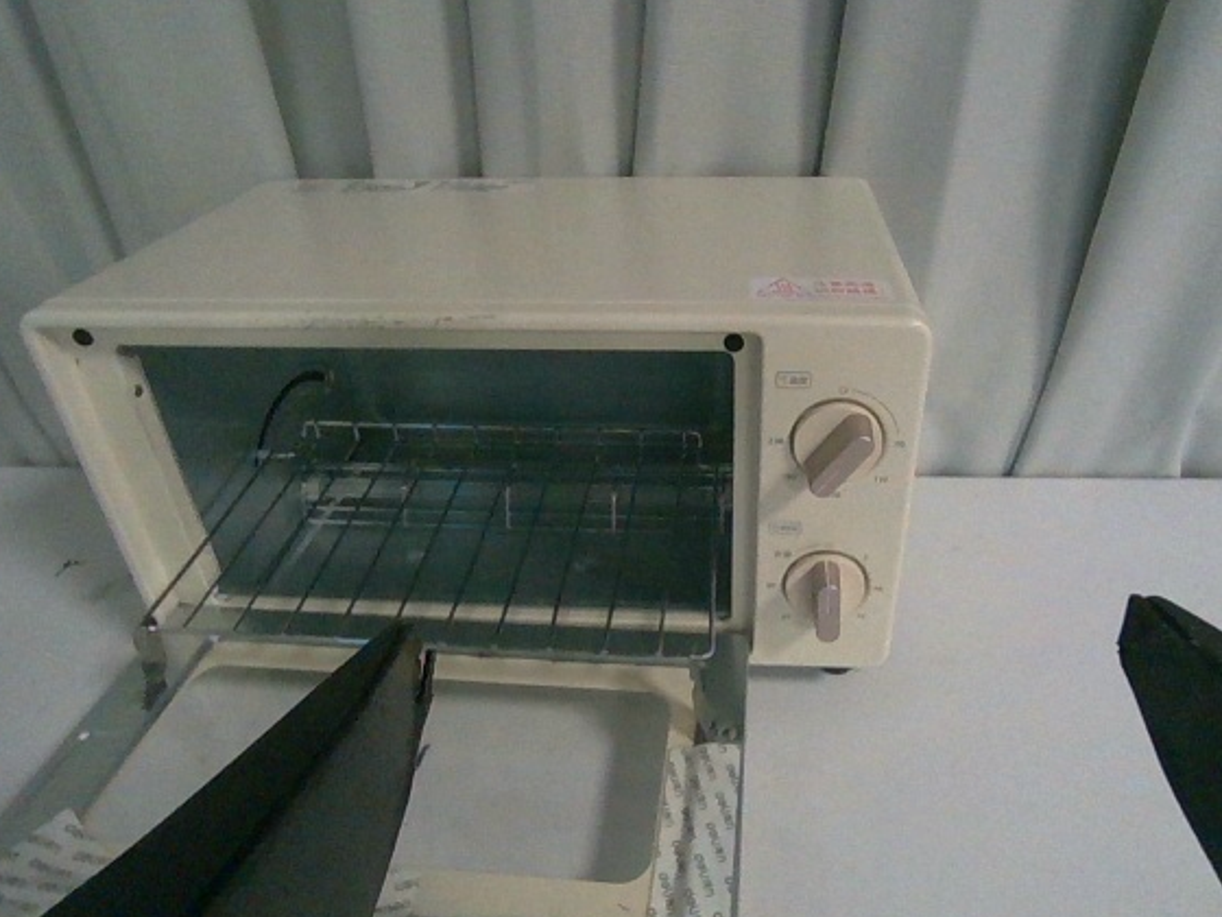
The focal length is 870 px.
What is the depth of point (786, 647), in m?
0.402
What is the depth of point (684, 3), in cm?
43.3
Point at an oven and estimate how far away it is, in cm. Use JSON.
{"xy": [581, 429], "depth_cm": 54.1}
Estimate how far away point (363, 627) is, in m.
0.421
